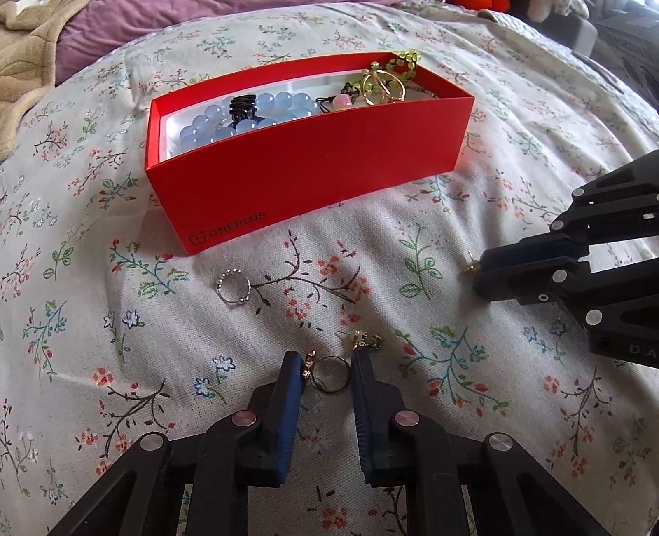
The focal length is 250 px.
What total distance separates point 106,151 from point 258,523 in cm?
28.5

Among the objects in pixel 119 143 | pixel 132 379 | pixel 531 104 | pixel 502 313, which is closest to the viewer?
pixel 132 379

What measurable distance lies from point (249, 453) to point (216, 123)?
0.522ft

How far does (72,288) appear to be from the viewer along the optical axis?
12.7 centimetres

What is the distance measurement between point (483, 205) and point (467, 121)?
2.14 inches

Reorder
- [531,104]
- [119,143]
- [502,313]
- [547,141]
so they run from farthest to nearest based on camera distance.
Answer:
[531,104] > [547,141] > [119,143] > [502,313]

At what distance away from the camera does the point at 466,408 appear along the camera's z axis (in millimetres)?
107

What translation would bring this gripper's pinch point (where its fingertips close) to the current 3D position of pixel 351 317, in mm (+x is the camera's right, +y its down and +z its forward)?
(10, -17, 1)

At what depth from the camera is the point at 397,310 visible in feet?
0.438

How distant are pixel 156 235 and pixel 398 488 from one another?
0.172m

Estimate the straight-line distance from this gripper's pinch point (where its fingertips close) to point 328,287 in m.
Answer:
0.031

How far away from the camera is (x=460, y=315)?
0.437 feet

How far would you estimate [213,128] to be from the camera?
0.468 ft

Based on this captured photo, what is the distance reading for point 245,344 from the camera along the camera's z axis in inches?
4.88

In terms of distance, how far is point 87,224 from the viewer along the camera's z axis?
15.1 centimetres

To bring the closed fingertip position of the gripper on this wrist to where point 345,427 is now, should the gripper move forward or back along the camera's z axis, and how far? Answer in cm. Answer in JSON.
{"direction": "back", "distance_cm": 2.4}

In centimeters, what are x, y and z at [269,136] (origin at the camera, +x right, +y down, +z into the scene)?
(-2.6, -6.0, 11.7)

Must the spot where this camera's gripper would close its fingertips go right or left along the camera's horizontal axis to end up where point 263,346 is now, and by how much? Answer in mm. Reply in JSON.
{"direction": "left", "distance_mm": 28}

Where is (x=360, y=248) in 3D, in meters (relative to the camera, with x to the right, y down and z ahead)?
(0.015, -0.014, 0.150)

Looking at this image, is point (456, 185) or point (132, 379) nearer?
point (132, 379)

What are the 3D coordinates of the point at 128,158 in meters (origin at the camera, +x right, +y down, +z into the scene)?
(-0.161, -0.094, 0.188)

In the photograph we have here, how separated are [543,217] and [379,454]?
18.3 cm

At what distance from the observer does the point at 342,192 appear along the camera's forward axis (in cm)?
16.2

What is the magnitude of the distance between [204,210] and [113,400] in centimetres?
10.0

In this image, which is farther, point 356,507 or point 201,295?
point 201,295

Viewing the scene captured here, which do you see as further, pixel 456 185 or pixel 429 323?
pixel 456 185

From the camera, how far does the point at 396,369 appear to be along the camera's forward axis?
11.9 cm
